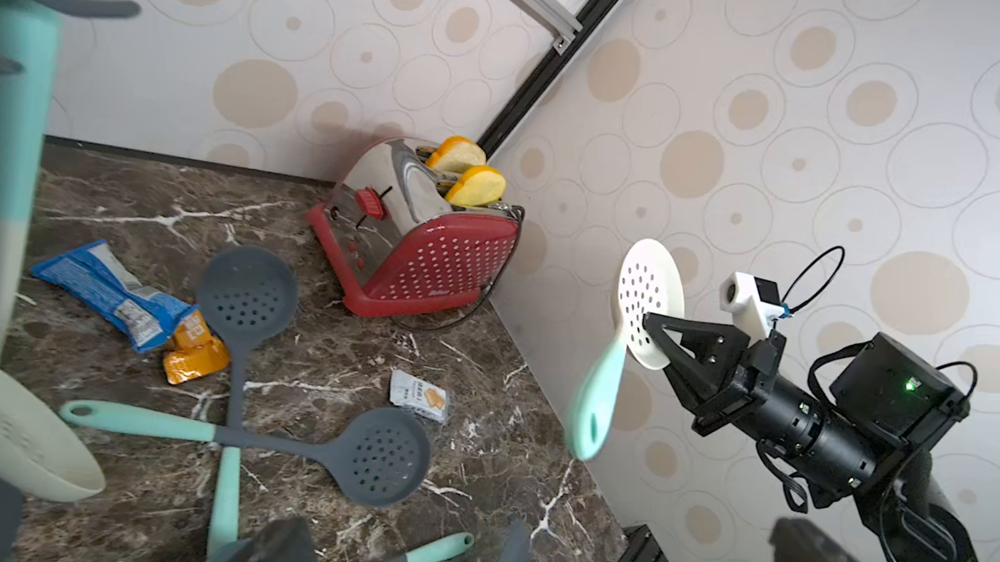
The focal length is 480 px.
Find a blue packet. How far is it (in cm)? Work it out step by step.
Pixel: (87, 269)
Opposite edges: (62, 253), (172, 333)
Size in pixels = sqrt((172 - 62)**2 + (333 - 253)**2) = 136 px
True size ~ 12.1 cm
Depth = focal length * true size / size in pixels = 480 * 12.1 / 136 = 42.7 cm
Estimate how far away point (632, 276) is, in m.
0.404
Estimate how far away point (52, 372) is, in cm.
39.9
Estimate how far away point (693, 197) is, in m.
0.788
